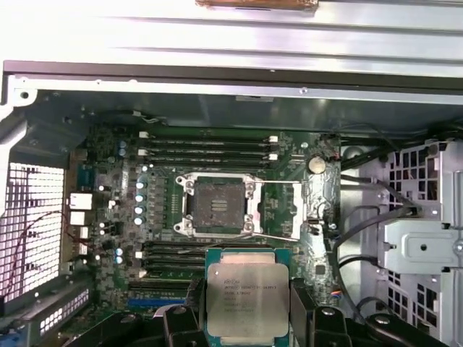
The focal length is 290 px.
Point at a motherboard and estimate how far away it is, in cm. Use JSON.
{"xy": [179, 191], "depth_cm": 33.7}
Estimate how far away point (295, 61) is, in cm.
36.4
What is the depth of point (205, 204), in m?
0.335
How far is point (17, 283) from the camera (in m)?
0.233
